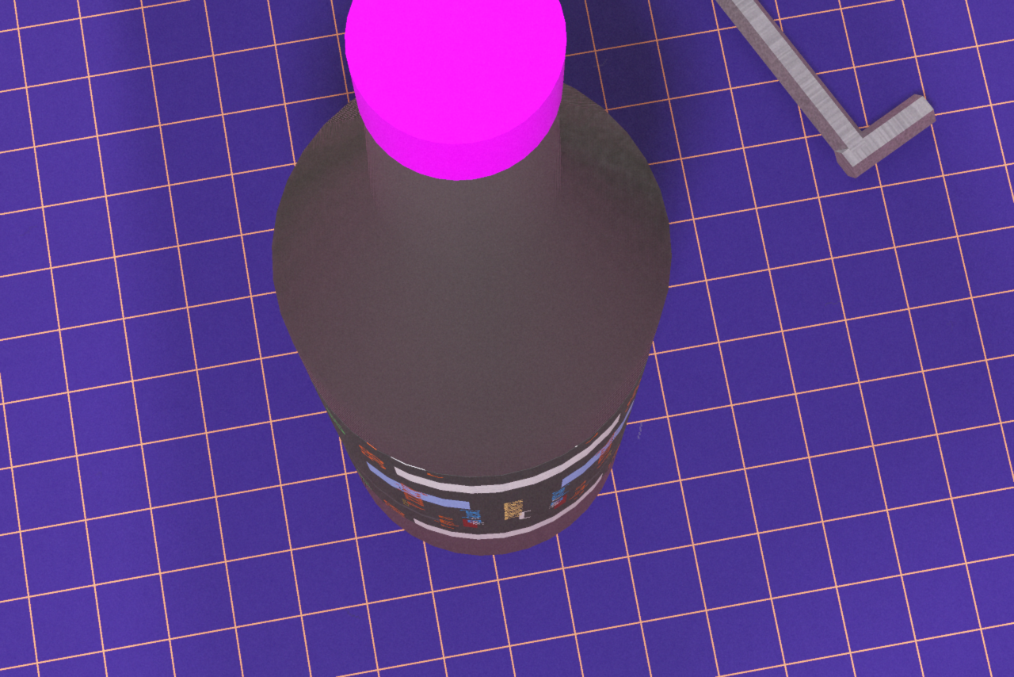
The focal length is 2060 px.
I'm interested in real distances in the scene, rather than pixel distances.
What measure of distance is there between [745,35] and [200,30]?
6.19 inches

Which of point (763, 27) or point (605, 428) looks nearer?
point (605, 428)

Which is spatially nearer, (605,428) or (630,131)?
(605,428)

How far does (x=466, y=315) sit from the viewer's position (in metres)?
0.35

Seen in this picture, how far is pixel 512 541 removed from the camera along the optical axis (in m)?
0.54

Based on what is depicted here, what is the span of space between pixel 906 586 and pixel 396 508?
14.6 cm

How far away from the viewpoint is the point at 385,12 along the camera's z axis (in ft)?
0.92

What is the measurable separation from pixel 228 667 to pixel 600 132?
24.1cm

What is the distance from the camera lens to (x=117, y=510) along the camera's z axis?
1.866 ft

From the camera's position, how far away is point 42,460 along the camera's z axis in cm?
57.2

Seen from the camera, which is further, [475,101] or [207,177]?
[207,177]

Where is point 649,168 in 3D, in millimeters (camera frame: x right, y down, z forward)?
(27, -32, 394)

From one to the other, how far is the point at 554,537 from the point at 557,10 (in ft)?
0.99

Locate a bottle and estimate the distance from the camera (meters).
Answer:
[472, 272], 0.340 meters

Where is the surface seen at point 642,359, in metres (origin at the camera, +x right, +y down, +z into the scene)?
(0.026, 0.004, 0.394)

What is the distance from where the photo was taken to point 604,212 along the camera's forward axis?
1.179 ft

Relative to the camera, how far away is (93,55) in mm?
596

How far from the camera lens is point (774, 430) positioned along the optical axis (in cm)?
57.3
